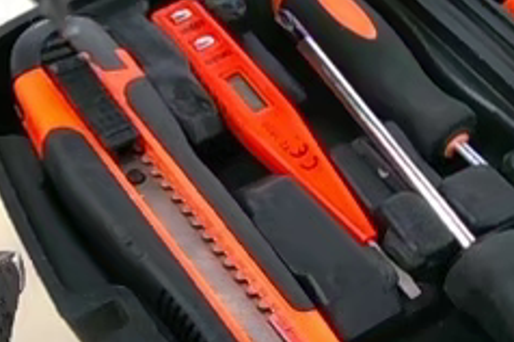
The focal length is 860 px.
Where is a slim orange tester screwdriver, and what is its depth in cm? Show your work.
Location: (242, 107)
Opposite edges: (250, 148), (297, 110)
Apparent size = sqrt((297 - 250)^2 + (148 - 110)^2) = 60 px
Physical size: about 1.8 cm
Distance = focal length * physical size / apparent size = 860 * 1.8 / 60 = 25.8 cm
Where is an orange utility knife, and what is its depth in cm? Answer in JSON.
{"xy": [178, 260], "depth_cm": 21.2}
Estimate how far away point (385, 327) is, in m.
0.21
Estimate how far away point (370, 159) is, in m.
0.24
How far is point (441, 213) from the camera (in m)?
0.23
